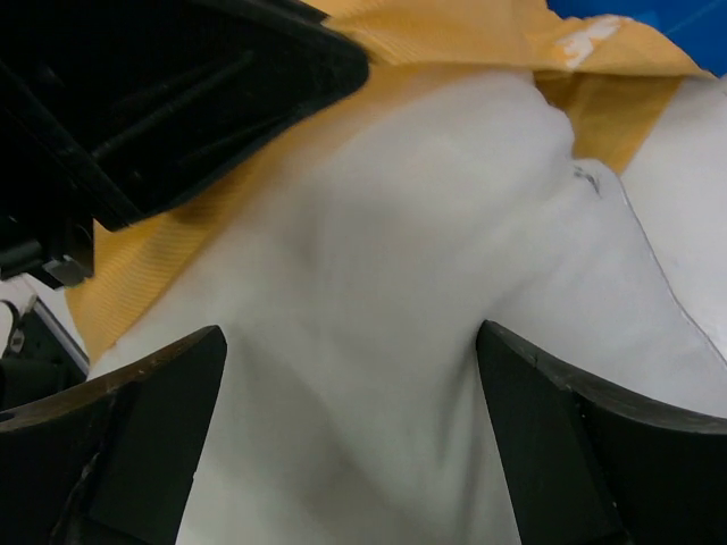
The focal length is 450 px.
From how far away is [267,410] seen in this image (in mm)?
160

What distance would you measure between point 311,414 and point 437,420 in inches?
1.72

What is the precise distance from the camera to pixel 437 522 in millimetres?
145

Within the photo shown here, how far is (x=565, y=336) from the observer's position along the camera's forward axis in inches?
5.84

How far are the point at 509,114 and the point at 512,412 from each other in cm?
10.7

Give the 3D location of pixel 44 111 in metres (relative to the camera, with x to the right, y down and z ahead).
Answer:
(-0.070, -0.035, 0.096)

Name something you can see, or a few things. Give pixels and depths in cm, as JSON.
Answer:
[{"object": "white fabric", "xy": [375, 295], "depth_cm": 14.8}]

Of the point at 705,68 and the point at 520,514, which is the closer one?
the point at 520,514

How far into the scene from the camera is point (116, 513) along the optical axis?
0.08 meters

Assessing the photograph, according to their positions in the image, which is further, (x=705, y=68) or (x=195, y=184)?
(x=705, y=68)

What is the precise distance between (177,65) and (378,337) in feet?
0.32

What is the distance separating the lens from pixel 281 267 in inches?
6.23

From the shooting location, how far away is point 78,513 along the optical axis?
74 millimetres

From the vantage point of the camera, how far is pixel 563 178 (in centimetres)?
16.3

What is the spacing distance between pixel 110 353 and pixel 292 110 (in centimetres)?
13.0

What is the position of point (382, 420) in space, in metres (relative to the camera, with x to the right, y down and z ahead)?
(0.006, 0.050, 0.149)

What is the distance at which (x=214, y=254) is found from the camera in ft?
0.55

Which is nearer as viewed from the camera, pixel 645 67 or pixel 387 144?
pixel 387 144
